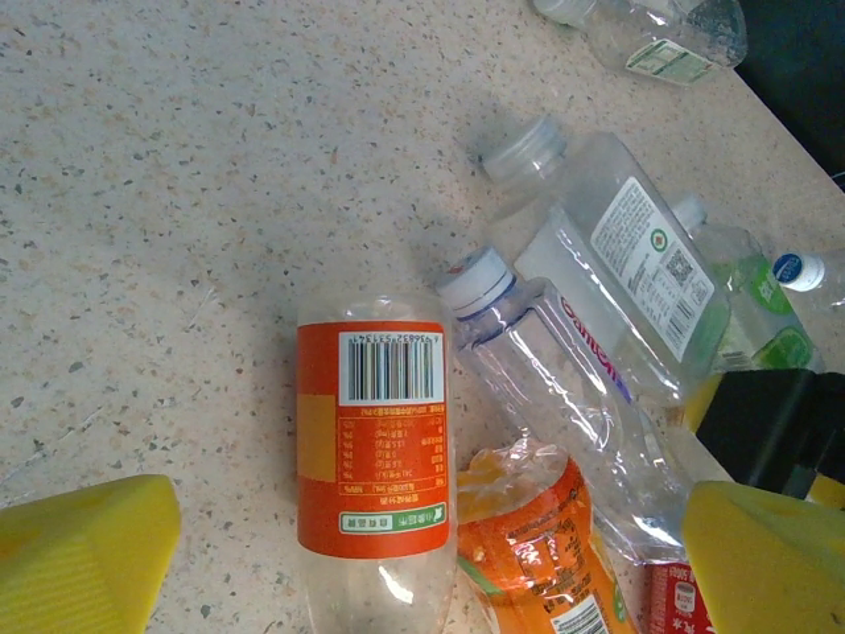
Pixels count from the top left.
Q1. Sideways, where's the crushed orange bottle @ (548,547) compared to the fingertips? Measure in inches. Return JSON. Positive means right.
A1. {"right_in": 1.7}

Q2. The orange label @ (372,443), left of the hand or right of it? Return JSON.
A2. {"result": "left"}

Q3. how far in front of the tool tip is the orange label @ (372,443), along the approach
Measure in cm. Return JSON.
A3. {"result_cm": 6.1}

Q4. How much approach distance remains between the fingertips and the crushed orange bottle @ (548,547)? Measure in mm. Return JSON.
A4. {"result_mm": 63}

